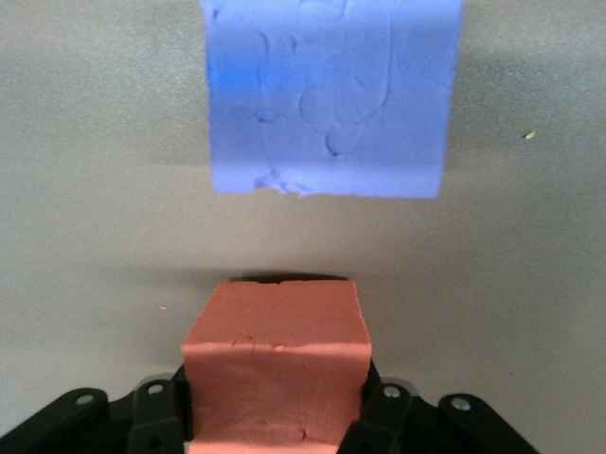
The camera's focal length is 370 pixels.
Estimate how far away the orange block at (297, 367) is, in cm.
12.6
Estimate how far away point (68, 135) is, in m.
0.156
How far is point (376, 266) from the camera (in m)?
0.173
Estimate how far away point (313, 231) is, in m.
0.168
